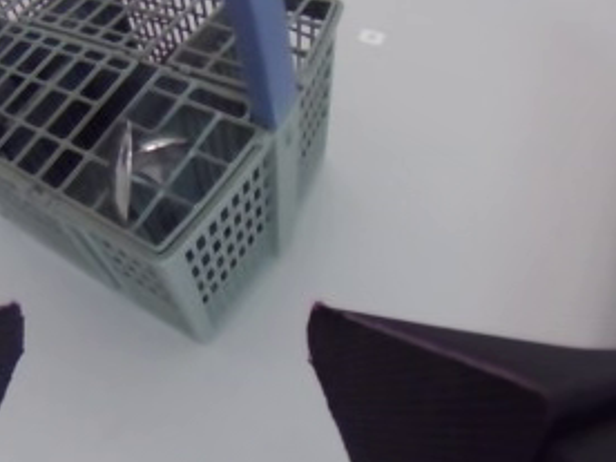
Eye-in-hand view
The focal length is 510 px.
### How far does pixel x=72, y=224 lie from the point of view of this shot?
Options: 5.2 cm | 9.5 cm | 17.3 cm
17.3 cm

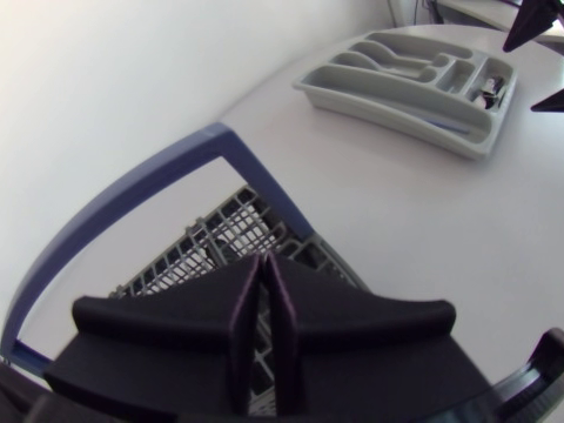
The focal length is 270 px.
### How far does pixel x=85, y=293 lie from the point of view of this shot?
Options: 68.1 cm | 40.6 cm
40.6 cm

